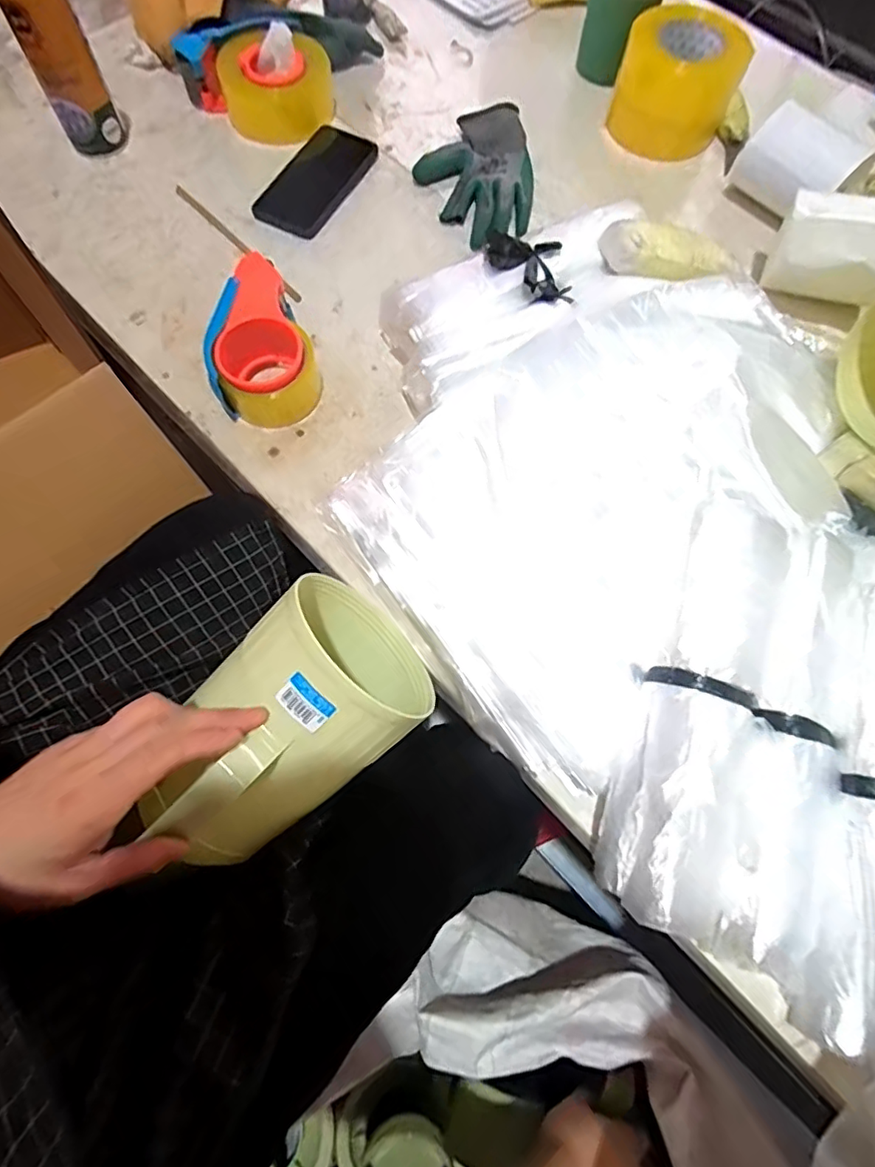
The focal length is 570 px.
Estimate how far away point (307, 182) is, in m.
0.661
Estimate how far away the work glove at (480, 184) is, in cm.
67.4
